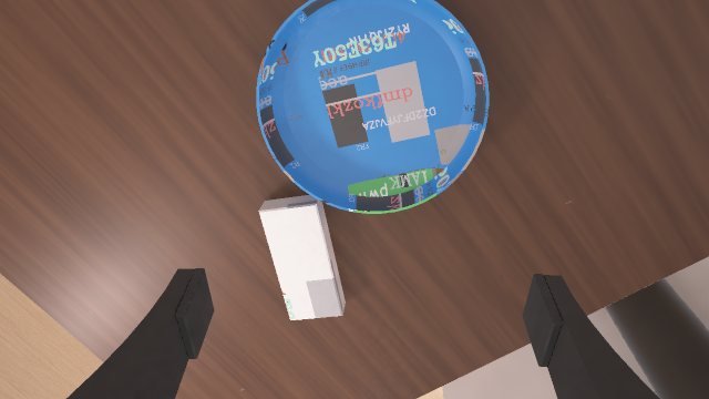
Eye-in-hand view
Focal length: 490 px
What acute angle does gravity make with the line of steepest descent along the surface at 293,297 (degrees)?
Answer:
90
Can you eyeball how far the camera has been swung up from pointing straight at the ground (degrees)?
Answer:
25
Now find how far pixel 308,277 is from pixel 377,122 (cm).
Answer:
9.6
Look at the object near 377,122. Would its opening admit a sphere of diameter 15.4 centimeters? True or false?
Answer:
False
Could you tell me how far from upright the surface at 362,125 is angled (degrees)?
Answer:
90
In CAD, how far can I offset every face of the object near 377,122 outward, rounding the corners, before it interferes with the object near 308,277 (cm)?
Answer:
0.6
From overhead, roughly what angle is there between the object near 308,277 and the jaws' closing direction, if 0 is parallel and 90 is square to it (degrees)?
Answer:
79
